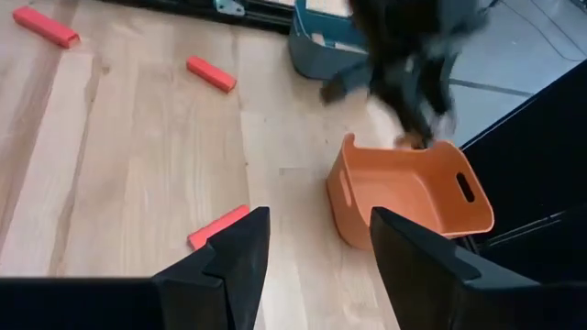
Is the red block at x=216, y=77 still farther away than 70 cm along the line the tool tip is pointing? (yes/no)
No
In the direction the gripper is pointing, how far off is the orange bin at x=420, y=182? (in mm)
343 mm
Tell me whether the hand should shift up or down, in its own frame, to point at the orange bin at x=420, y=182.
Down
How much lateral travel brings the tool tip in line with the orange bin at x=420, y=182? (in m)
Right by 0.191 m
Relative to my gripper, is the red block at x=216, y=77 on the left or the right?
Left
